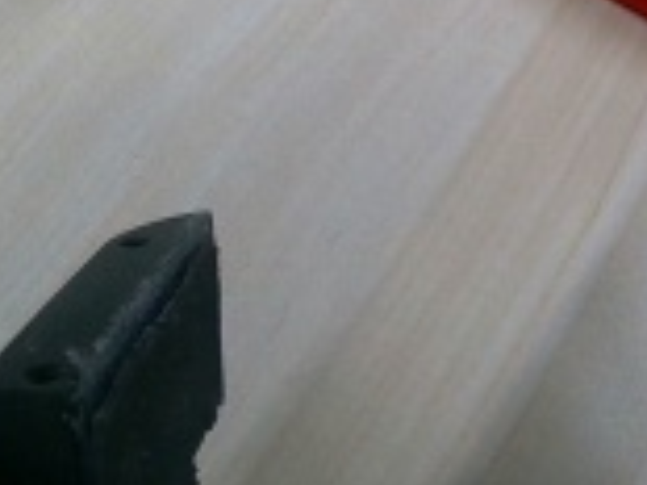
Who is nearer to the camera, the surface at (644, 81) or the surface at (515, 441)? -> the surface at (515, 441)
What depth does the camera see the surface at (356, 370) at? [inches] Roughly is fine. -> 5 inches
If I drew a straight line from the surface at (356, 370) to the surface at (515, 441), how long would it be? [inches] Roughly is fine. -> 1 inch
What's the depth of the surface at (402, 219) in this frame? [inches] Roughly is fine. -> 5 inches
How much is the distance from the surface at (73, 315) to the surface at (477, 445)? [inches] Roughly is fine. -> 3 inches
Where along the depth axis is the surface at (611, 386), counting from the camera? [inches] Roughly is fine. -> 5 inches
